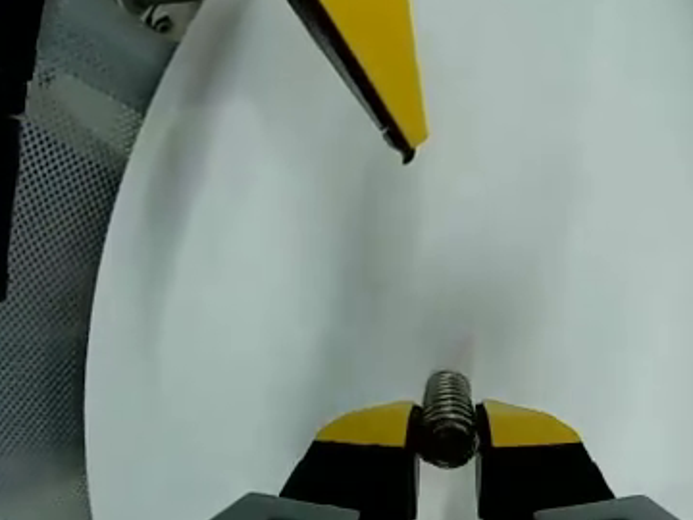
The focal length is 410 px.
Tell me the distance from the viewpoint to the spring at pixel x=451, y=418. (Unit: mm) -> 102
Estimate the extra distance from the camera to the spot at pixel x=441, y=35 compared with the spot at pixel x=462, y=484. (Unit: mm) -> 25
How far is the spot at pixel x=143, y=220 located from the spot at pixel x=441, y=35 (mm)? -> 163
What depth does the camera see the spot at pixel x=268, y=349 at (mm)? -> 157
